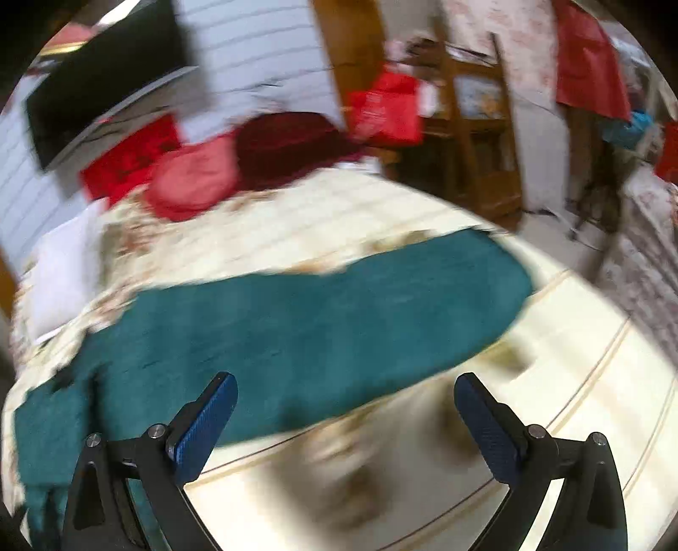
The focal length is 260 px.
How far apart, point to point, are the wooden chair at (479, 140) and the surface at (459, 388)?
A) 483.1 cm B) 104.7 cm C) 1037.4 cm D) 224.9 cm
B)
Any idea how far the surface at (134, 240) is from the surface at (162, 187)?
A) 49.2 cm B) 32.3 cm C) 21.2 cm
C)
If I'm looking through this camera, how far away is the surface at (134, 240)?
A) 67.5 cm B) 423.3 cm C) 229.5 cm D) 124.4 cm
A)
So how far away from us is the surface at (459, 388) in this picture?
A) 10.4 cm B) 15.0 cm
A)
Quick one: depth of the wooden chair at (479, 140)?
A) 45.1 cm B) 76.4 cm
B)
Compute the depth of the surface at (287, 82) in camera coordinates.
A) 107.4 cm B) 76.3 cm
B)
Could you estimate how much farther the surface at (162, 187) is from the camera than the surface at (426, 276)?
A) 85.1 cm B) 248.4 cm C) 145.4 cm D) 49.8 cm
D)
